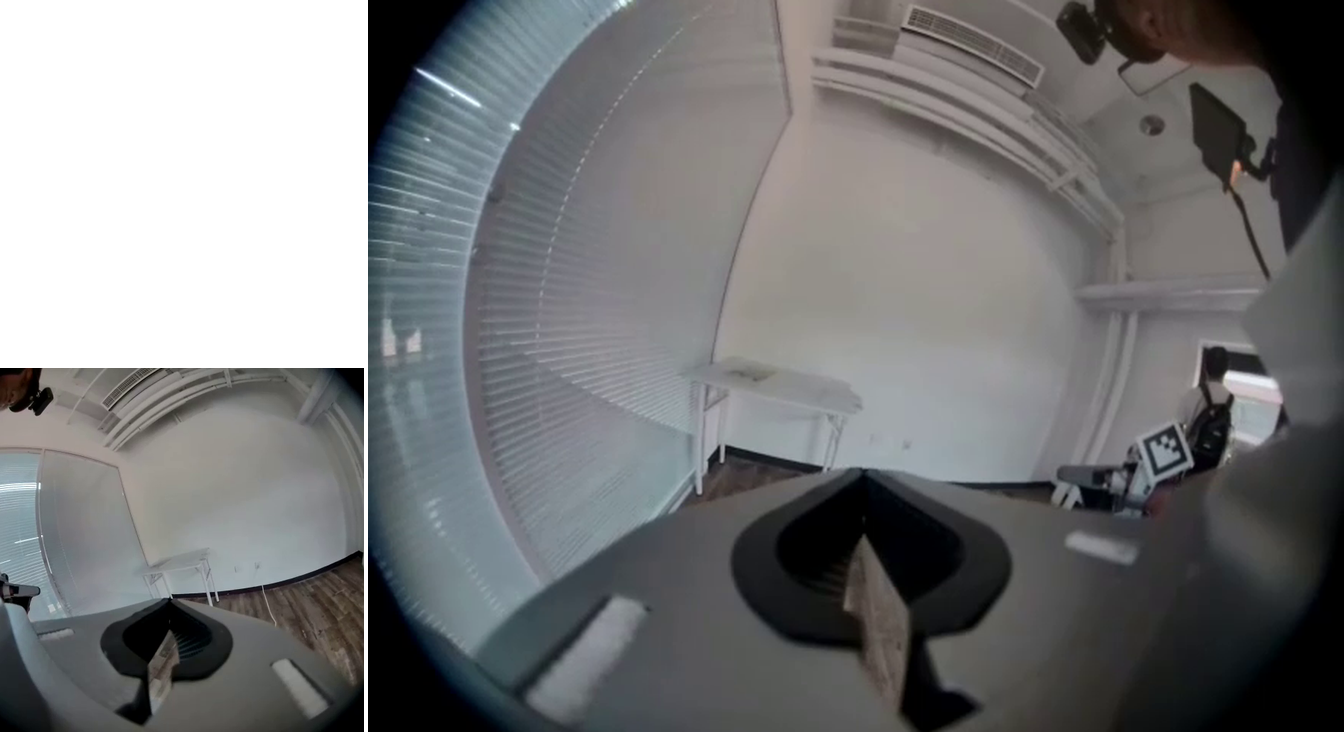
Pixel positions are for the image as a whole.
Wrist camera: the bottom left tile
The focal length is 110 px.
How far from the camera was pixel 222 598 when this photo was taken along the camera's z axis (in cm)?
120.4

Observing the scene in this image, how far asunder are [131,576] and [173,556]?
56.9cm

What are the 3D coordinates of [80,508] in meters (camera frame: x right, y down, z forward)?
(-0.934, -0.392, 0.700)

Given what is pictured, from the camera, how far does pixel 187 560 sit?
103.2 cm

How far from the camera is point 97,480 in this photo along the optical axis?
0.87 meters

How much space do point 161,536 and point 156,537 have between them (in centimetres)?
8.5

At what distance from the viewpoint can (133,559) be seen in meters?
1.22

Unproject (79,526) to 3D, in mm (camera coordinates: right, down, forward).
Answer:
(-904, -214, 693)

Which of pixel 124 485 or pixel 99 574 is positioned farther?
pixel 124 485

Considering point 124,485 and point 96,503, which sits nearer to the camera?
point 96,503

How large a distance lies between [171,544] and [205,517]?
532mm

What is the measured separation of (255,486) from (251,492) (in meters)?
0.08

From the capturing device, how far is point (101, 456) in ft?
2.90

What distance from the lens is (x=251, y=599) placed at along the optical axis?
3.325 ft

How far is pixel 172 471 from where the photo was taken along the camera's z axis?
1.13 m

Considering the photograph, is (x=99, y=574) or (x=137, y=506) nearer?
(x=99, y=574)

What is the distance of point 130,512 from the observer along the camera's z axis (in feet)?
4.17
